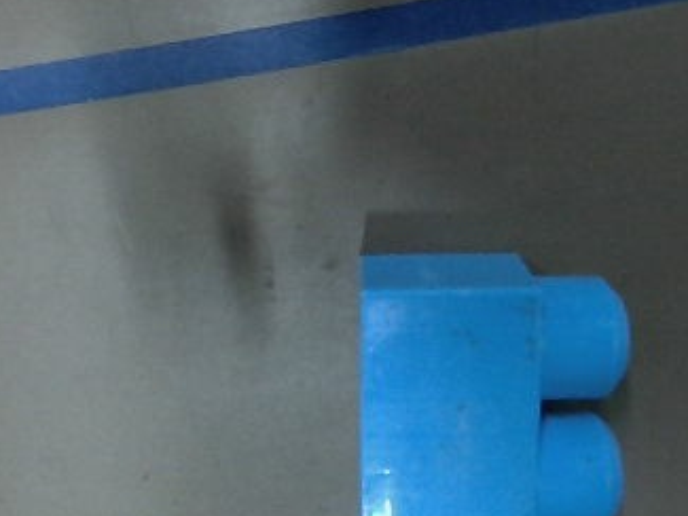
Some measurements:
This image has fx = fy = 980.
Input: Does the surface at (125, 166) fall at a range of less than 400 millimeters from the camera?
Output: yes
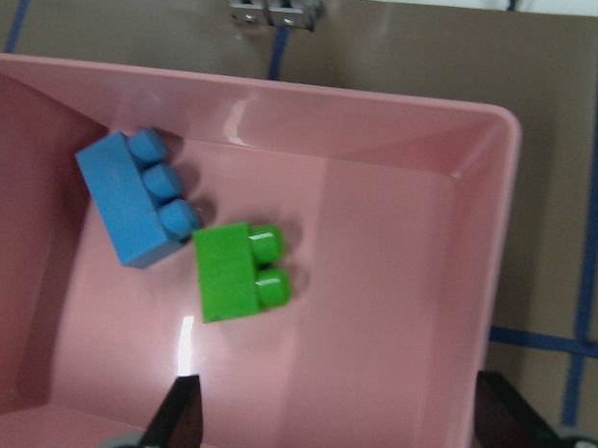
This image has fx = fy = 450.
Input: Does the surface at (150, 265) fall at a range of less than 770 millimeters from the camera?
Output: yes
